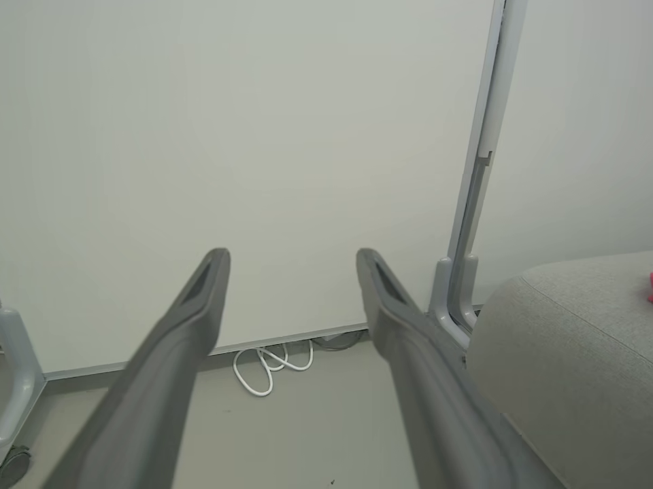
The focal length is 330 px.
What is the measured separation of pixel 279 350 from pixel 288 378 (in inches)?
3.76

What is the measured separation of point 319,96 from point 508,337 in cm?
53.2

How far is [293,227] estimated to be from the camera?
0.696 meters

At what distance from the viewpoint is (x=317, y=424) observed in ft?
2.238

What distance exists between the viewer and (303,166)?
2.135ft

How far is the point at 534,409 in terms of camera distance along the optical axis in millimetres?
519

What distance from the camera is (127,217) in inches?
22.99

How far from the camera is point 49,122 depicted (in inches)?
19.24

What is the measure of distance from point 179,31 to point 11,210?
0.417 m

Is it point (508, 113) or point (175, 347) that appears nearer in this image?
point (175, 347)

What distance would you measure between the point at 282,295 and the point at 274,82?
444 mm

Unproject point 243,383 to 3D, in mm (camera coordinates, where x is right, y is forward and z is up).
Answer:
(-191, 763, -321)

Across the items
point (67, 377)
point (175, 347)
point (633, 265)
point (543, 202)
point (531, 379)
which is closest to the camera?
point (175, 347)

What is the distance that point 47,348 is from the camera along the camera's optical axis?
24.91 inches

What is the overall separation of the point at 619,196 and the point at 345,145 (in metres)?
0.851

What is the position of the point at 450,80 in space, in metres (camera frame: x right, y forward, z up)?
(0.251, 0.673, 0.332)

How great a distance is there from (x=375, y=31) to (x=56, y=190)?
0.627 metres

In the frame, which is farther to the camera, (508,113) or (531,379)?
(508,113)

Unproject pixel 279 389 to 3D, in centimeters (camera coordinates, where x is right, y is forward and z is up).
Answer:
(-10.5, 75.4, -32.8)

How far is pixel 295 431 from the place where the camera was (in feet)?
2.180

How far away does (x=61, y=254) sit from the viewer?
1.882 ft

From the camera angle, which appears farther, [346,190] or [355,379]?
[355,379]

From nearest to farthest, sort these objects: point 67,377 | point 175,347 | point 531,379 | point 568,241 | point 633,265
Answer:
1. point 175,347
2. point 531,379
3. point 633,265
4. point 67,377
5. point 568,241
